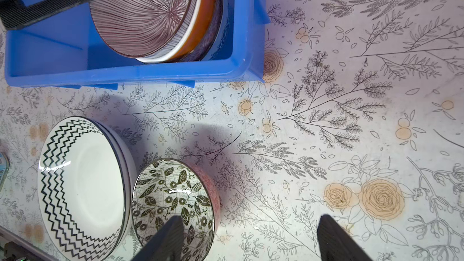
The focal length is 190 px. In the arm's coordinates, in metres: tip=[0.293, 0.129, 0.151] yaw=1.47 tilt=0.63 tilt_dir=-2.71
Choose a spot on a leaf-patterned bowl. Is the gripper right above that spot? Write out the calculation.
Leaf-patterned bowl: pixel (175, 189)
Spot straight below the gripper: (289, 171)
Error right in the picture: about -0.157 m
Error up in the picture: about -0.031 m
Picture right, in the arm's axes = (cos(yaw), sin(yaw)) = (cos(1.47), sin(1.47)) = (0.101, 0.995)
Picture up, in the arm's axes = (-sin(yaw), cos(yaw)) = (-0.995, 0.101)
Move = error right * picture right + error up * picture up = -0.157 * (0.101, 0.995) + (-0.031) * (-0.995, 0.101) = (0.015, -0.159) m
Goal = tip + move = (0.293, 0.129) + (0.015, -0.159) = (0.308, -0.030) m
Length of the move = sqrt(0.015^2 + (-0.159)^2) = 0.160 m
Lined up (within 0.02 m)? 0.160 >= 0.02, so no
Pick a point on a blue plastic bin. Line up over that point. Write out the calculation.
Blue plastic bin: pixel (57, 53)
Spot straight below the gripper: (289, 171)
Error right in the picture: about -0.360 m
Error up in the picture: about 0.163 m
Picture right, in the arm's axes = (cos(yaw), sin(yaw)) = (cos(1.47), sin(1.47)) = (0.101, 0.995)
Picture up, in the arm's axes = (-sin(yaw), cos(yaw)) = (-0.995, 0.101)
Move = error right * picture right + error up * picture up = -0.360 * (0.101, 0.995) + 0.163 * (-0.995, 0.101) = (-0.199, -0.342) m
Goal = tip + move = (0.293, 0.129) + (-0.199, -0.342) = (0.094, -0.213) m
Length of the move = sqrt((-0.199)^2 + (-0.342)^2) = 0.396 m
Lined up to begin with (within 0.02 m)? 0.396 >= 0.02, so no
